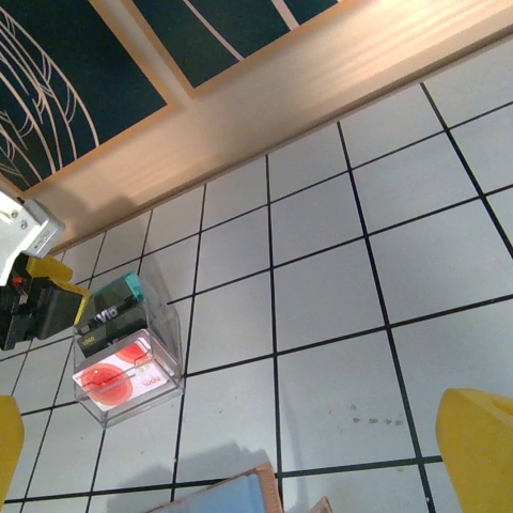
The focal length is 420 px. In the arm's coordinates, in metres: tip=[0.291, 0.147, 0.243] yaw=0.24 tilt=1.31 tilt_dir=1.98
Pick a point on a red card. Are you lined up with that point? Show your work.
Red card: at (123, 376)
Where the gripper would land if lowered vertically: below the picture
Error right in the picture ~ -0.236 m
Error up in the picture ~ 0.177 m
Picture right, in the arm's axes = (cos(yaw), sin(yaw)) = (cos(0.24), sin(0.24)) = (0.971, 0.238)
Picture up, in the arm's axes = (-sin(yaw), cos(yaw)) = (-0.238, 0.971)
Move = error right * picture right + error up * picture up = -0.236 * (0.971, 0.238) + 0.177 * (-0.238, 0.971) = (-0.271, 0.116) m
New position = tip + move = (0.291, 0.147) + (-0.271, 0.116) = (0.020, 0.263) m
Length of the move = sqrt((-0.271)**2 + 0.116**2) = 0.295 m
Lined up (within 0.02 m)? 0.295 >= 0.02, so no
